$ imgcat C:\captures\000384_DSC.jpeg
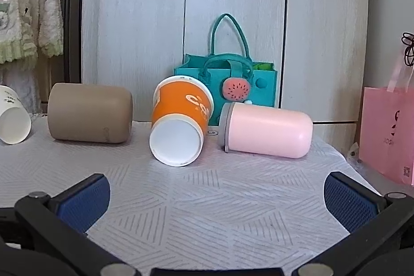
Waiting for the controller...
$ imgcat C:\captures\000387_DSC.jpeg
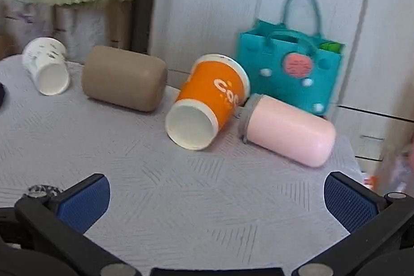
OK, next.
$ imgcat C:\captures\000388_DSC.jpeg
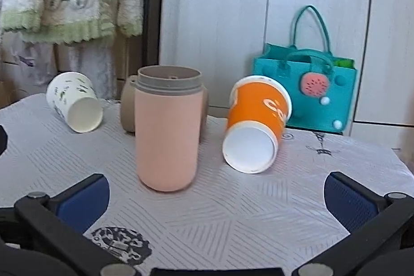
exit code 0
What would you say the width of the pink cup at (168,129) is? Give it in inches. 2.3
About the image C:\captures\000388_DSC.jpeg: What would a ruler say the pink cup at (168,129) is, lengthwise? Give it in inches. 4.8
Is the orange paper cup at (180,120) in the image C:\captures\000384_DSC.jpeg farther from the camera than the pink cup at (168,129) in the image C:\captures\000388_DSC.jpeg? Yes
